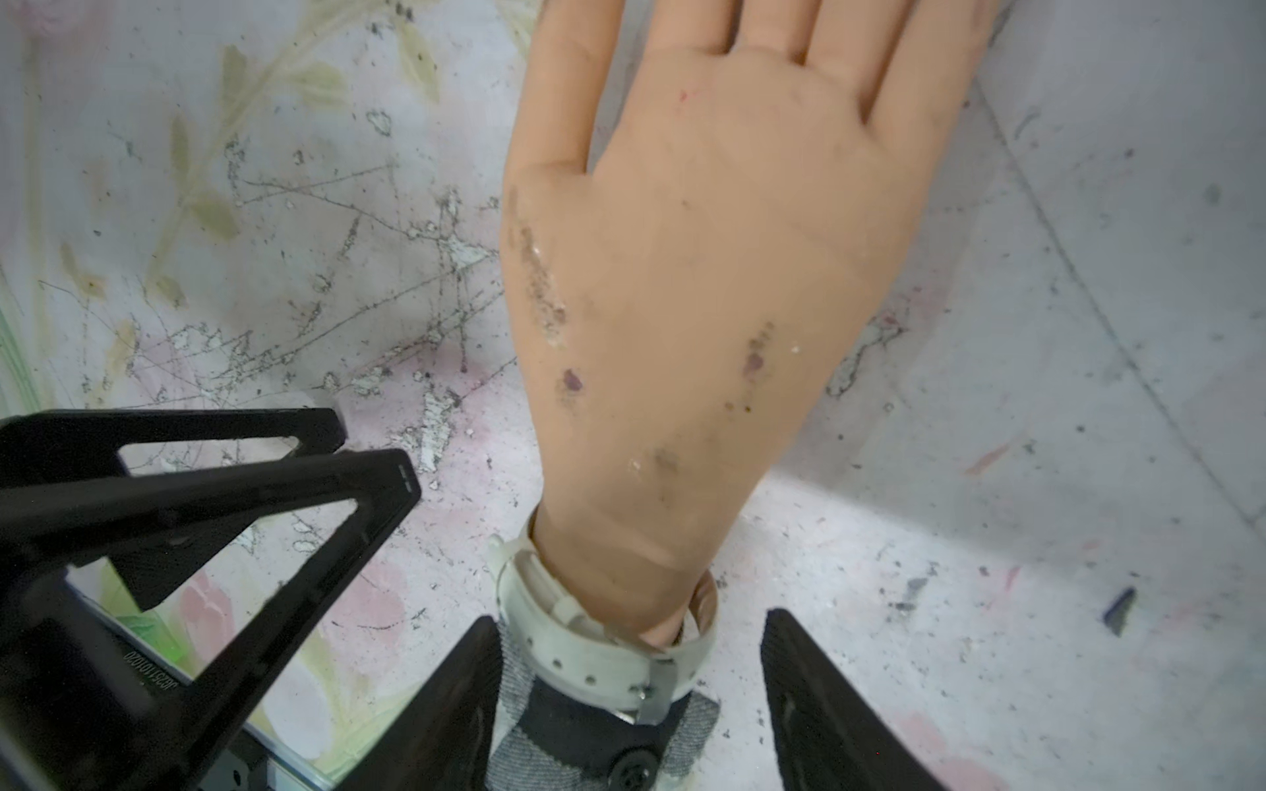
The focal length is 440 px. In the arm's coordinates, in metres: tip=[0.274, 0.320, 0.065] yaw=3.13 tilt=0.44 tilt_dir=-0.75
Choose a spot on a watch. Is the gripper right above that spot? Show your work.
Watch: at (602, 657)
Where the gripper would land: (629, 640)
Gap right in the picture ≈ -0.004 m
Gap up in the picture ≈ 0.000 m
Picture right, in the arm's axes = (cos(yaw), sin(yaw)) = (cos(3.13), sin(3.13)) = (-1.000, 0.012)
Picture up, in the arm's axes = (-sin(yaw), cos(yaw)) = (-0.012, -1.000)
Move = gap right · picture right + gap up · picture up = -0.004 · (-1.000, 0.012) + 0.000 · (-0.012, -1.000) = (0.004, 0.000) m
Goal = tip + move = (0.274, 0.320) + (0.004, 0.000) = (0.278, 0.320) m
Length of the move = √(0.004² + 0.000²) = 0.004 m
Lined up (within 0.02 m)? 0.004 < 0.02, so yes
